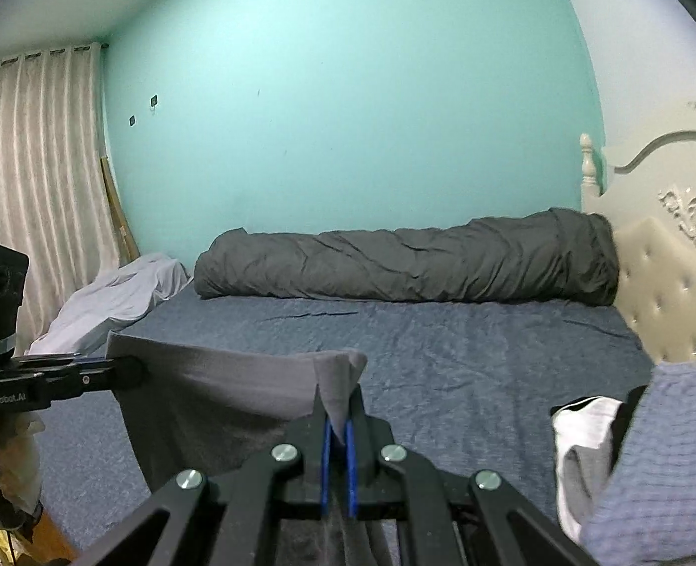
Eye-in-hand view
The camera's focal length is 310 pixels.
depth check: the surface at (104, 194) beyond the surface at (491, 187)? yes
Could you figure out which of the surface at (280, 118) and the surface at (191, 165) is farther away? Reply in plain English. Between the surface at (280, 118) and the surface at (191, 165), the greater distance from the camera belongs to the surface at (191, 165).
Length of the straight line joining the surface at (104, 194) and the surface at (480, 84)? Reply in plain English. The 3D distance between the surface at (104, 194) and the surface at (480, 84) comes to 2297 mm.
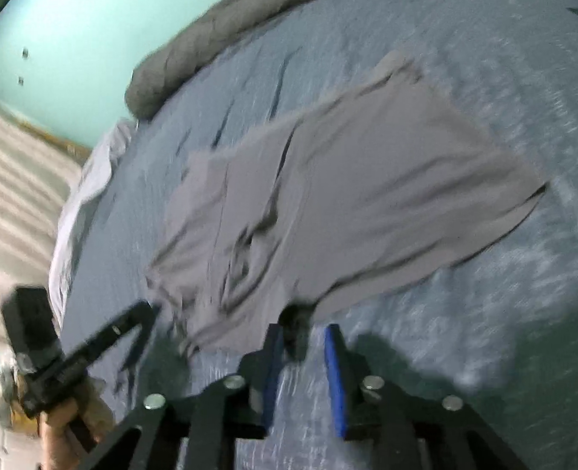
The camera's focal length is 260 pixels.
depth check: the surface at (518, 178) beyond the surface at (304, 98)? no
Could you figure out which of the surface at (264, 118) and the surface at (205, 354) is farther away? Reply in plain English. Between the surface at (264, 118) and the surface at (205, 354), the greater distance from the camera belongs to the surface at (264, 118).
Length of the straight line joining the surface at (342, 272) and the surface at (304, 98)? Reply in plain English. The 3D distance between the surface at (342, 272) and the surface at (304, 98) comes to 225 mm.
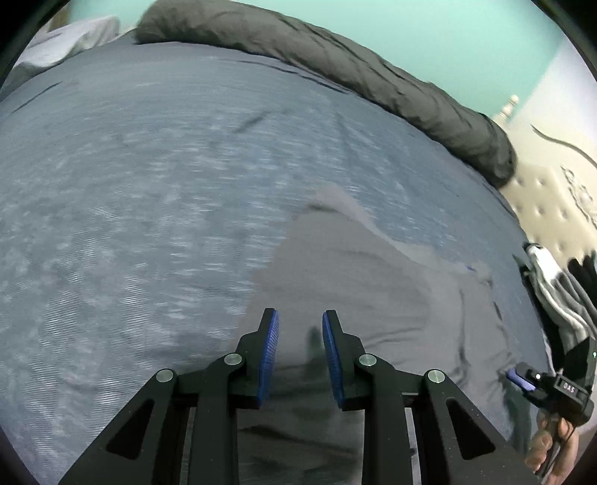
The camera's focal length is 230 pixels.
depth check: the surface at (256, 325) beyond the surface at (468, 344)? no
Could you figure out which of the surface at (258, 256) and the surface at (371, 182) is farther away? Reply in plain English. Between the surface at (258, 256) and the surface at (371, 182), the greater distance from the camera belongs to the surface at (371, 182).
Length of the straight line joining the surface at (268, 163) and the surface at (258, 256)? Reply in plain English. The 3D distance between the surface at (268, 163) and the surface at (258, 256) comes to 110 mm.
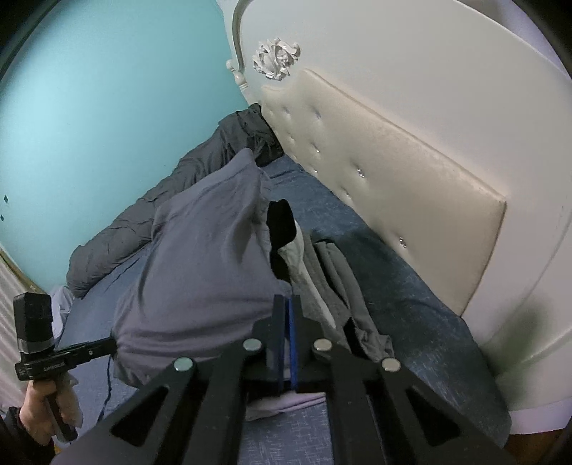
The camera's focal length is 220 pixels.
depth check: the surface at (388, 154) beyond the surface at (407, 148)? yes
Could you figure out which of the surface at (359, 169) and the surface at (449, 378) is farther away? Reply in plain English. Between the surface at (359, 169) and the surface at (449, 378), the greater distance from the camera belongs to the surface at (359, 169).
Length of the straight line joining the surface at (359, 169) and the surface at (221, 374)? Reply in plain English. The 3D distance between the surface at (359, 169) and the surface at (221, 374) comes to 352 mm.
